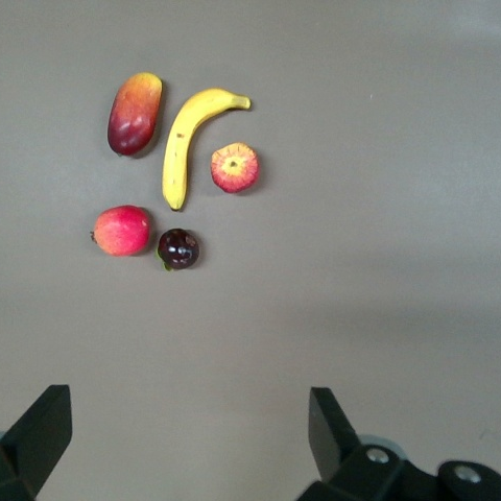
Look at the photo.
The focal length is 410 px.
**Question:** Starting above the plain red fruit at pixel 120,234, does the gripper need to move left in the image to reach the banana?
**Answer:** no

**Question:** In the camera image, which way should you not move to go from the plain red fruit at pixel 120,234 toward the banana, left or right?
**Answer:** left

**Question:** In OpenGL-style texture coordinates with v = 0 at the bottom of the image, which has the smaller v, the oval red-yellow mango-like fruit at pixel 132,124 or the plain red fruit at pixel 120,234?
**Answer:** the plain red fruit

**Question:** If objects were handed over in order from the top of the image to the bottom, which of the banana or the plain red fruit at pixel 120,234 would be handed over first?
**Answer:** the banana

